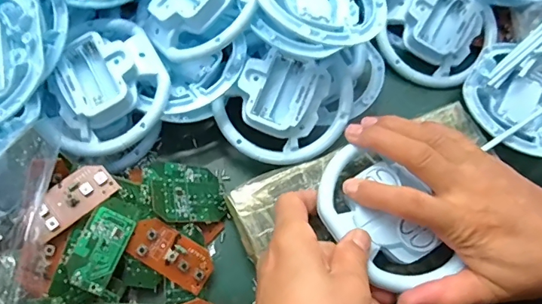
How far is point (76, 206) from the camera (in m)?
0.299
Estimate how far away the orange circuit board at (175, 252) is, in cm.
31.0
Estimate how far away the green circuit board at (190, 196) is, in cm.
32.9
